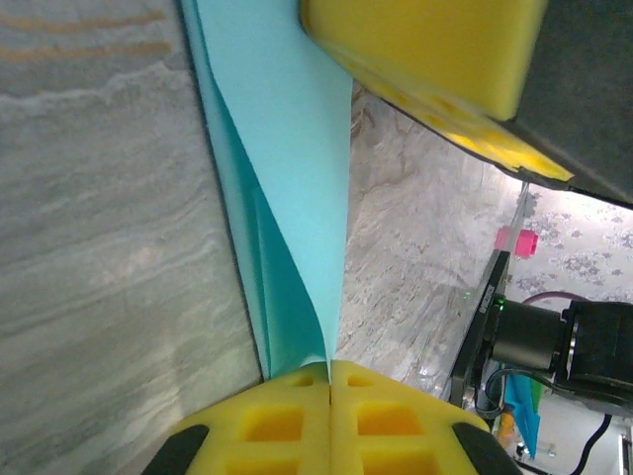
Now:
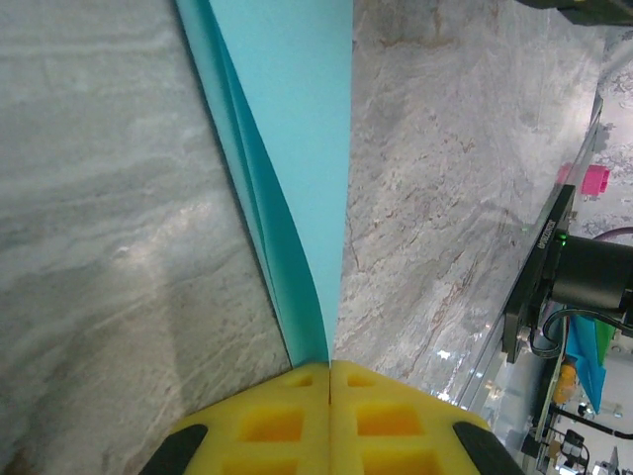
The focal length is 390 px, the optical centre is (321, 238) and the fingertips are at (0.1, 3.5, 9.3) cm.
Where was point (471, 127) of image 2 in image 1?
[426, 231]
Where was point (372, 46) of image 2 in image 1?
[354, 197]
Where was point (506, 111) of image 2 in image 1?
[454, 209]
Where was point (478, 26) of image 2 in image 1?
[433, 153]
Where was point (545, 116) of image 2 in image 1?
[485, 202]
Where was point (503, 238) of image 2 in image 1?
[451, 313]
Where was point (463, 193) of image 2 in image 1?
[419, 286]
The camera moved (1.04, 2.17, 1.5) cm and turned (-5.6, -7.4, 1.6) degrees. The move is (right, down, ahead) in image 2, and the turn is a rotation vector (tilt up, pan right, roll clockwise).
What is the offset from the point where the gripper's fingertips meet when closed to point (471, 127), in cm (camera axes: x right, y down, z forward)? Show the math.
In image 1: (426, 231)
Lens distortion: small
Corrected for the turn = (426, 231) rotated by (5.6, 7.4, -1.6) degrees = (482, 188)
Parallax in y = 188 − 127 = 61 px
Pixels from centre = 188 − 238 = -50 px
Depth = (focal length × move down − pixels from centre × move ahead) ÷ parallax = (390 × 2.17 − (-50) × 1.5) ÷ 61 = (846.3 − (-75)) ÷ 61 = 921.3 ÷ 61 = 15.1 cm
Right of the camera = (x − centre x) × depth ÷ focal length = (471 − 321) × 15.1 ÷ 390 = 5.8 cm
Down from the camera = (y − centre y) × depth ÷ focal length = (127 − 238) × 15.1 ÷ 390 = -4.3 cm
Offset = (right, down, depth) − fingertips = (5.8, -4.3, 15.1) − (0.1, 3.5, 9.3) = (5.7, -7.8, 5.8) cm
Between the fingers? no
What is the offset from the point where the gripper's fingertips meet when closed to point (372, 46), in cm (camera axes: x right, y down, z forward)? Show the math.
In image 1: (354, 197)
Lens distortion: small
Corrected for the turn = (354, 197) rotated by (5.6, 7.4, -1.6) degrees = (405, 155)
Parallax in y = 155 − 46 = 109 px
Pixels from centre = 155 − 238 = -83 px
Depth = (focal length × move down − pixels from centre × move ahead) ÷ parallax = (390 × 2.17 − (-83) × 1.5) ÷ 109 = (846.3 − (-124.5)) ÷ 109 = 970.8 ÷ 109 = 8.9 cm
Right of the camera = (x − centre x) × depth ÷ focal length = (372 − 321) × 8.9 ÷ 390 = 1.2 cm
Down from the camera = (y − centre y) × depth ÷ focal length = (46 − 238) × 8.9 ÷ 390 = -4.4 cm
Offset = (right, down, depth) − fingertips = (1.2, -4.4, 8.9) − (0.1, 3.5, 9.3) = (1.1, -7.9, -0.4) cm
Between the fingers? no
